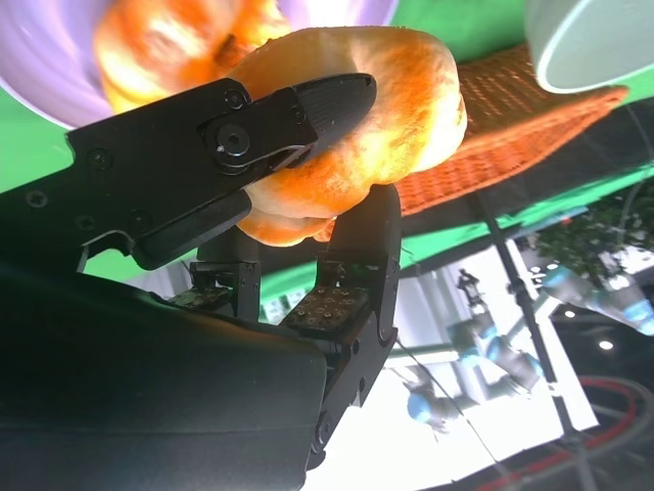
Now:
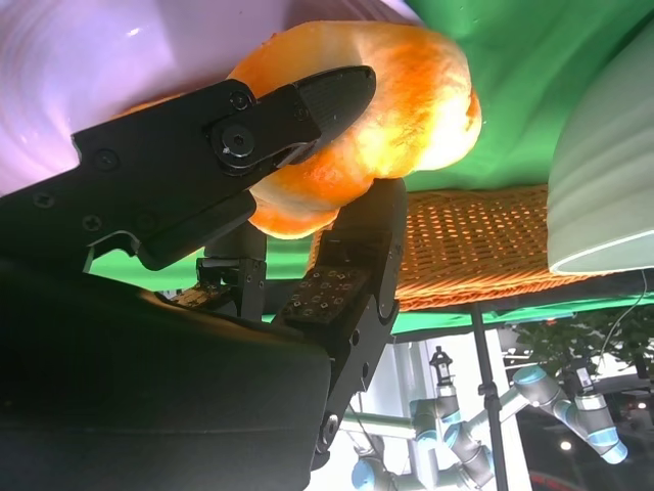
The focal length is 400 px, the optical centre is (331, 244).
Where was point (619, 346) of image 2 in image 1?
[641, 236]
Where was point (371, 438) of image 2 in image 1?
[417, 370]
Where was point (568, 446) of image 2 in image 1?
[608, 345]
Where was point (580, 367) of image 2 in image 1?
[603, 252]
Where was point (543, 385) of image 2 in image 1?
[570, 282]
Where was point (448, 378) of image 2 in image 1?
[477, 297]
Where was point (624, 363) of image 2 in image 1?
[649, 252]
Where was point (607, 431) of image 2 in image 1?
[640, 305]
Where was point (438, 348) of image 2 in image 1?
[462, 270]
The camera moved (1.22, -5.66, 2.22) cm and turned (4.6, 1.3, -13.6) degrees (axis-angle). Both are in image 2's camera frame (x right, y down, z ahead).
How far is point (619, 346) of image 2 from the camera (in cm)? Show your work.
Same point in image 1: (641, 236)
Lens distortion: small
With the camera's turn undone = (641, 236) rotated by (-4.6, -1.3, 13.6) degrees = (619, 339)
Parallax in y = 339 - 346 = -7 px, too small to triangulate
Depth by eye: about 351.9 cm
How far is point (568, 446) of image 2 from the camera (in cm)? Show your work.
Same point in image 1: (608, 345)
Lens distortion: small
With the camera's turn undone = (608, 345) rotated by (-4.6, -1.3, 13.6) degrees = (567, 441)
Parallax in y = 441 - 446 = -5 px, too small to triangulate
Depth by eye: about 463.6 cm
